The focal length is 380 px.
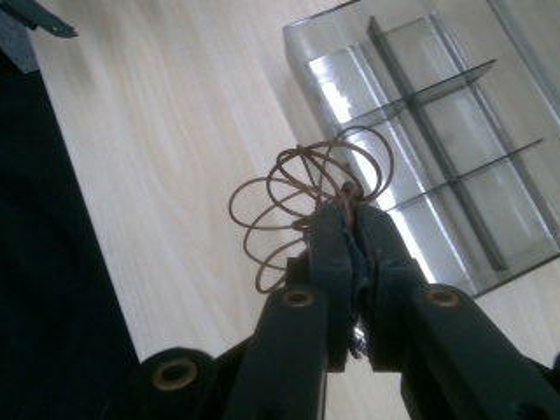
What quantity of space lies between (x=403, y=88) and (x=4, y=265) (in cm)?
31.0

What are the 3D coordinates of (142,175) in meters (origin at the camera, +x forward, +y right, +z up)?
(0.258, -0.090, 0.023)

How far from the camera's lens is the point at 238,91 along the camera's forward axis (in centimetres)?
26.4

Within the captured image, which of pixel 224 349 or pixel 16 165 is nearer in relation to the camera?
pixel 224 349

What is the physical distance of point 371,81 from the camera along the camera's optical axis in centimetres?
26.0

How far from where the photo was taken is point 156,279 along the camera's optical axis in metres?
0.246

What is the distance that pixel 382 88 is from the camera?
258 mm

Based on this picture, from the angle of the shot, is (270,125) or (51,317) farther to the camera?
(51,317)

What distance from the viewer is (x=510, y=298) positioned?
0.229m

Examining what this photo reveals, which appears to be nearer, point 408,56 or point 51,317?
point 408,56

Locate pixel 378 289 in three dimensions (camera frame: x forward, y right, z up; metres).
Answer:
(0.075, 0.020, -0.016)

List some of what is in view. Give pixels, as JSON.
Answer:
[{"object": "clear divided box", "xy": [466, 149]}]

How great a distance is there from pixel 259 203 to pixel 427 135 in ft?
0.399

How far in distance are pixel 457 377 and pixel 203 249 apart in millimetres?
209

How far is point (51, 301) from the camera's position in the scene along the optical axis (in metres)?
0.291

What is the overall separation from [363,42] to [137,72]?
15.9 cm

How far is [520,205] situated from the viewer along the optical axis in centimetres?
23.8

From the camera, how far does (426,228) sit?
0.784 feet
